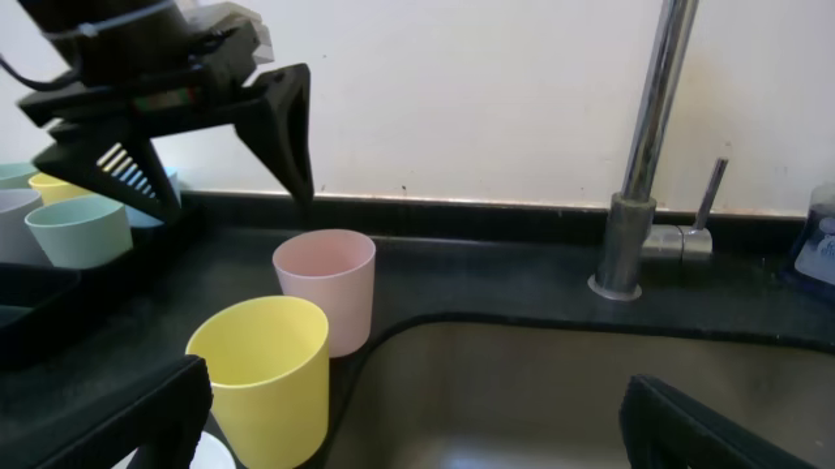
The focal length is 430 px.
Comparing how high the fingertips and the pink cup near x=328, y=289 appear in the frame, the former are lower.
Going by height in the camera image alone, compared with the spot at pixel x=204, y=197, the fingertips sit lower.
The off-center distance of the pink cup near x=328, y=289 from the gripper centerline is 6.5 cm left.
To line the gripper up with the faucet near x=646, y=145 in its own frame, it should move 18.5 cm right and 2.5 cm down.
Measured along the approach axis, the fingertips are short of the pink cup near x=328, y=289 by 17.3 cm.
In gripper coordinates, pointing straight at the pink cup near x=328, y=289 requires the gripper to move down.
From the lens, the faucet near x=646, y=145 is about 35.1 cm away.
